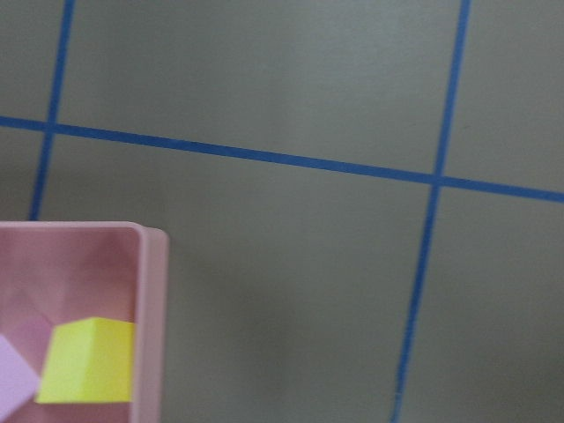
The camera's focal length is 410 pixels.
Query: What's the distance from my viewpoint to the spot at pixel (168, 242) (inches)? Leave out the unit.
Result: 16.2
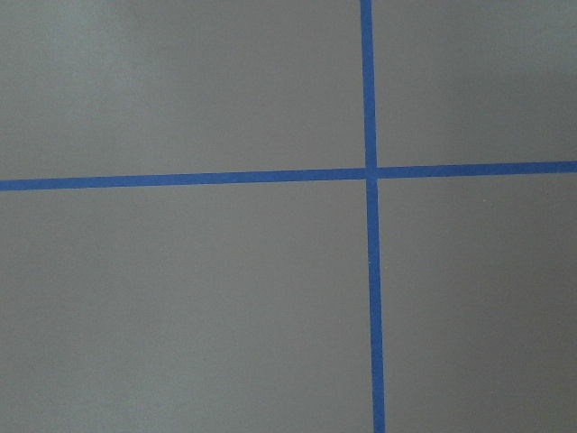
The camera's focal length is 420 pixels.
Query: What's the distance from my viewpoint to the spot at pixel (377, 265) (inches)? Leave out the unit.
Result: 14.5
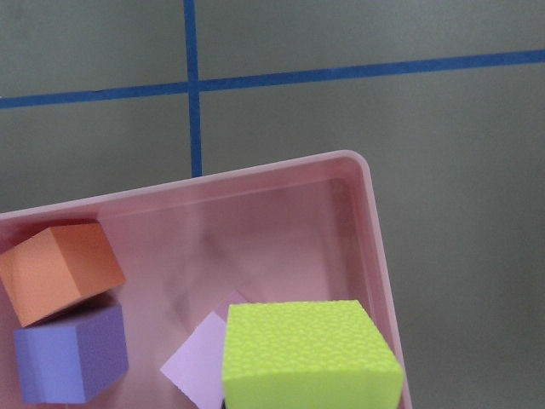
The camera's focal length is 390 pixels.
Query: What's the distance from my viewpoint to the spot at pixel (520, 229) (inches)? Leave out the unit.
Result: 12.2
